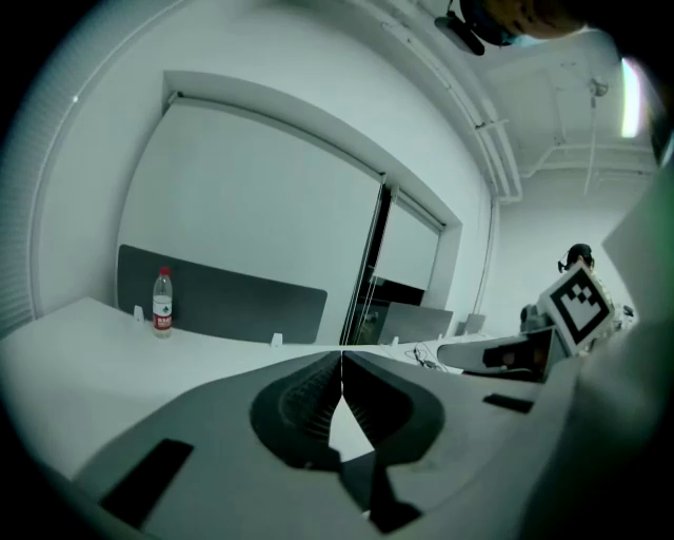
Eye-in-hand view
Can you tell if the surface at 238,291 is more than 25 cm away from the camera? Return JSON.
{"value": true}
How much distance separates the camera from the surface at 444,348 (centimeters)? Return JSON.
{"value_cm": 15.2}
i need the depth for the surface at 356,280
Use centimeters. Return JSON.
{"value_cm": 91.6}
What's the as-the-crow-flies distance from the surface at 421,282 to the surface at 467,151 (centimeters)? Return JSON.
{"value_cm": 160.6}
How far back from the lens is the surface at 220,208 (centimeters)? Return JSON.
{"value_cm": 55.3}
